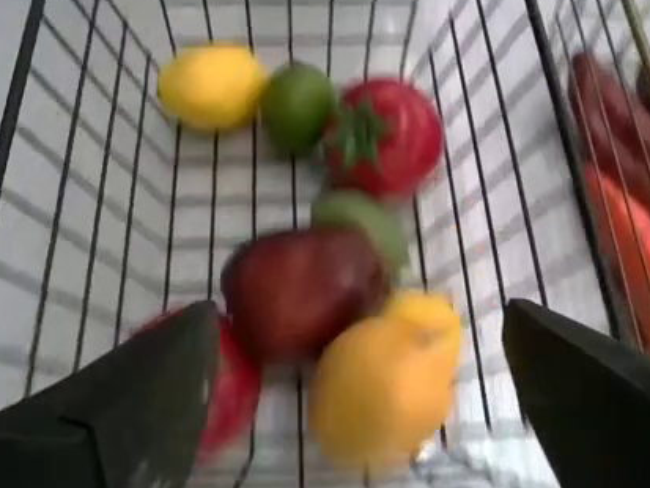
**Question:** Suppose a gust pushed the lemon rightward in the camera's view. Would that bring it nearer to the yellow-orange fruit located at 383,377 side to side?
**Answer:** yes

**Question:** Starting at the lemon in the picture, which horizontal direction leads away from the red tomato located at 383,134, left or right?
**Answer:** left

